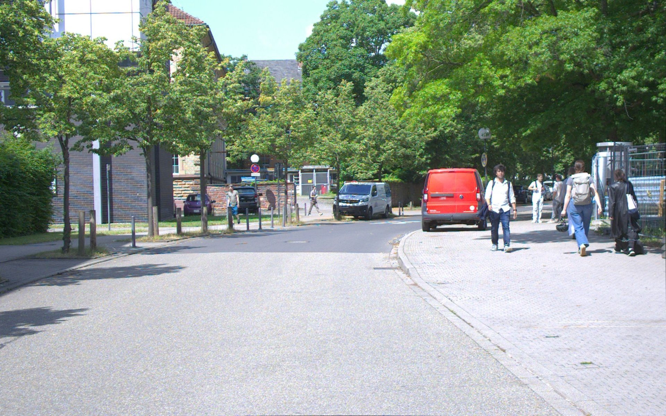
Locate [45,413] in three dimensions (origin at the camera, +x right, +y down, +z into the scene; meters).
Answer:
(-1.91, 1.40, 7.97)

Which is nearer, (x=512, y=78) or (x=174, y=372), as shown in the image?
(x=174, y=372)

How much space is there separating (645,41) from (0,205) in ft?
73.4

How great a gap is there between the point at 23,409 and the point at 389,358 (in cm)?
345

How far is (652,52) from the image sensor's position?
135 ft

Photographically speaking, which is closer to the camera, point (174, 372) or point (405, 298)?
point (174, 372)

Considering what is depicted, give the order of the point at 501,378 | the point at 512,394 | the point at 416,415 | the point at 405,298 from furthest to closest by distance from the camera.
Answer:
the point at 405,298, the point at 501,378, the point at 512,394, the point at 416,415

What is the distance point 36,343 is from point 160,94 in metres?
23.6

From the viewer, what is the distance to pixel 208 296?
16363 mm

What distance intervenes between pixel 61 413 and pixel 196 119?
87.1ft

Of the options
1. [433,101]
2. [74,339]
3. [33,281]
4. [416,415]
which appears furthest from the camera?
[433,101]

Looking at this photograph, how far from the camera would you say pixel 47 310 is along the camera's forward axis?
49.5ft

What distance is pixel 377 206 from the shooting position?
2357 inches

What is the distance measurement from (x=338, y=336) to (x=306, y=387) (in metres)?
2.78

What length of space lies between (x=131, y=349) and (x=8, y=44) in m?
9.38

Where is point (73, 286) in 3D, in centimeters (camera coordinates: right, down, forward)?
(-413, 132, 1908)

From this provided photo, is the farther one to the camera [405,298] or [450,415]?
[405,298]

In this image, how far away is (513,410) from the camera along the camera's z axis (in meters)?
8.06

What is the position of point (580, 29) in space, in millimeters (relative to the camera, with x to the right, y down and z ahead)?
(7874, -5459, 37437)

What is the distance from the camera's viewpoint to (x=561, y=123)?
47322 mm

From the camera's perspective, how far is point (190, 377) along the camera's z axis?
30.6ft

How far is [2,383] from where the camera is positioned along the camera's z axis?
9.35 meters

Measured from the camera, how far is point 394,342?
1140 centimetres
